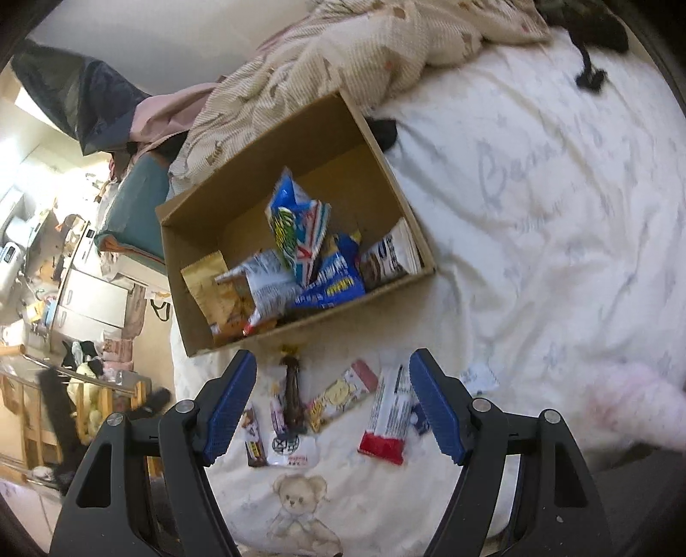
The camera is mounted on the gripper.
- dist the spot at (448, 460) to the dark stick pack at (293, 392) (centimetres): 18
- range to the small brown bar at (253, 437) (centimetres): 28
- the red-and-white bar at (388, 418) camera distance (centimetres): 21
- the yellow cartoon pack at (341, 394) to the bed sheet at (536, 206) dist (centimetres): 27
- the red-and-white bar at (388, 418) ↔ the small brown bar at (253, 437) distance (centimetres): 18
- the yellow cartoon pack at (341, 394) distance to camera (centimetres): 25
